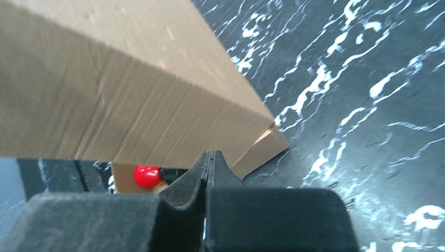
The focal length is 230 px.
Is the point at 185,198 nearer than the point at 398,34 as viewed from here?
Yes

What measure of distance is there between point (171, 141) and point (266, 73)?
18.7 cm

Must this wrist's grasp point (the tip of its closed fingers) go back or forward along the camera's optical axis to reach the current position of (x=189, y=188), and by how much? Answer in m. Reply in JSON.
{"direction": "back", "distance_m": 0.067}

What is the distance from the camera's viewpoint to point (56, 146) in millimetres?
102

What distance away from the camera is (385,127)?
21.9 cm

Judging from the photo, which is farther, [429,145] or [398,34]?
[398,34]

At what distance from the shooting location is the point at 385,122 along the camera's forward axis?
221 mm

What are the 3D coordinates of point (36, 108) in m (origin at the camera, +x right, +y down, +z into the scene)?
(-0.073, -0.008, 0.089)

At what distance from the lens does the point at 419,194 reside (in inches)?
7.60

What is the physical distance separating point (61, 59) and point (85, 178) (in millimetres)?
351

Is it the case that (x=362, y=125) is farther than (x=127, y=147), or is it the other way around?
(x=362, y=125)

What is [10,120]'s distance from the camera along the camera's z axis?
85 mm

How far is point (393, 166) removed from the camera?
0.678ft

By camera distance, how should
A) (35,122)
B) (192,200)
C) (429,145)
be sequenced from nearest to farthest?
(192,200)
(35,122)
(429,145)

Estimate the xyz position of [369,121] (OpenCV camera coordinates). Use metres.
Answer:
(0.147, -0.007, 0.227)

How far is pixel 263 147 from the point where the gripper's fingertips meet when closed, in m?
0.09

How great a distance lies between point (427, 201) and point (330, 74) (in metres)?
0.15

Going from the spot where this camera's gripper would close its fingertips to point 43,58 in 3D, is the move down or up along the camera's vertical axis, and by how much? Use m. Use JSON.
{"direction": "up", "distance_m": 0.043}

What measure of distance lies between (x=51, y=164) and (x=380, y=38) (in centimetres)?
54.9

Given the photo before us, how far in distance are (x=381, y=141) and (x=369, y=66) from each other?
0.08 m

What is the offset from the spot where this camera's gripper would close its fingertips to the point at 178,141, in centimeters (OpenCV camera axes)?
(-2.2, -0.9, 0.3)

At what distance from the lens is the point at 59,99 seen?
92 millimetres

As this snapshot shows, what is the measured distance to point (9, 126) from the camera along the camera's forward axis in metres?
0.09

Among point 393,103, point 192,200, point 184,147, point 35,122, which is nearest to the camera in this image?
point 192,200

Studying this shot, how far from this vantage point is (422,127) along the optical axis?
208 mm

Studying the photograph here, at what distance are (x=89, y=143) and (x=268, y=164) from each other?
0.19 m

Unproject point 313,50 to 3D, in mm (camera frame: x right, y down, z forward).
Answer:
(111, -95, 276)
